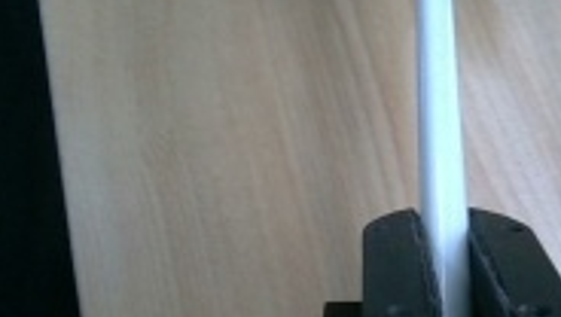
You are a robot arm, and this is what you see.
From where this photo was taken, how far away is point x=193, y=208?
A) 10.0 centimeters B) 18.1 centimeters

B

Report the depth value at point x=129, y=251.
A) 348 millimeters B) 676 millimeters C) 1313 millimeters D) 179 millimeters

D

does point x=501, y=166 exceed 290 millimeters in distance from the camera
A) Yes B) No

B

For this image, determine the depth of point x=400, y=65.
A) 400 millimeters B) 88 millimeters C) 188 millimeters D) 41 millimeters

C

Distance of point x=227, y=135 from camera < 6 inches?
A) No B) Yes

A

